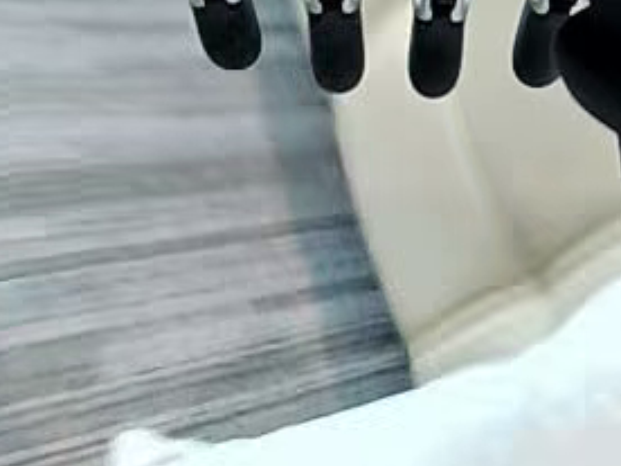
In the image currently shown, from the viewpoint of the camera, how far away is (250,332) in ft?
1.559

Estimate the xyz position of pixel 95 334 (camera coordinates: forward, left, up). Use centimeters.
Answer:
(44.7, 12.9, -6.1)

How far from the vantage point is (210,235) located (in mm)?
492

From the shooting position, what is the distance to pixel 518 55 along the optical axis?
0.534ft

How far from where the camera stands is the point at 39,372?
0.430 m

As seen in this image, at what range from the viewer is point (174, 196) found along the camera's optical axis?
496 millimetres

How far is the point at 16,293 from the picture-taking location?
44.3 cm

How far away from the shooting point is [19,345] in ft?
1.419

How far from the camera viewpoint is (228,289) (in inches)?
18.97

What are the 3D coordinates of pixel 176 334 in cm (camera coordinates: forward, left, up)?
(46.0, 8.4, -6.4)

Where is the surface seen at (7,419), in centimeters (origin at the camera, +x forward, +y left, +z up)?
(41.6, 16.6, -10.4)

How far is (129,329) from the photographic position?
17.85 inches
